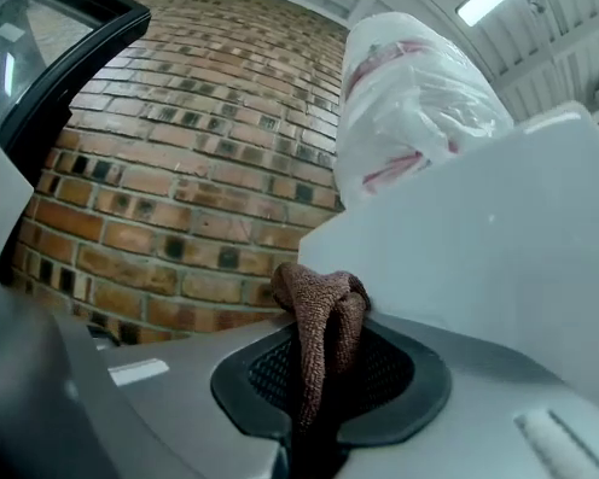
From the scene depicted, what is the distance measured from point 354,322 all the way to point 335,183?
0.44 m

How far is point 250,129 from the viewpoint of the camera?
41.7 cm

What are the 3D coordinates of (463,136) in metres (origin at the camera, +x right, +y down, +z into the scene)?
(0.116, -0.073, 0.086)

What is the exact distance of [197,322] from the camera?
1.043 feet

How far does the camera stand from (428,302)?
6.6 centimetres

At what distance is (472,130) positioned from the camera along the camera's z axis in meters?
0.09

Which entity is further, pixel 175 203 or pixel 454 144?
pixel 175 203

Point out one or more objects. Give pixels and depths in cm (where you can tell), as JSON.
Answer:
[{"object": "white panel", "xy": [511, 256]}, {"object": "cloth", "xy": [319, 322], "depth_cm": 8.0}]

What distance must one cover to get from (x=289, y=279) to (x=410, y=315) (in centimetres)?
6.9

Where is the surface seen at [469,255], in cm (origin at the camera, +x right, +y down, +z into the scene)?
(6.3, 0.8, 5.1)

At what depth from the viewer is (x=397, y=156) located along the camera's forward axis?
12.8 cm

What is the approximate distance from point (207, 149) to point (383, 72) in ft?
1.25

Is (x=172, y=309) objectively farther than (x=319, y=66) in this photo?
No

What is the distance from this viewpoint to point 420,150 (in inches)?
4.09

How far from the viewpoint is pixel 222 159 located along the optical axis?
385 mm

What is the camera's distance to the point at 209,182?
1.210 feet

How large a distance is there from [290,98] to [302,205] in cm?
36.2
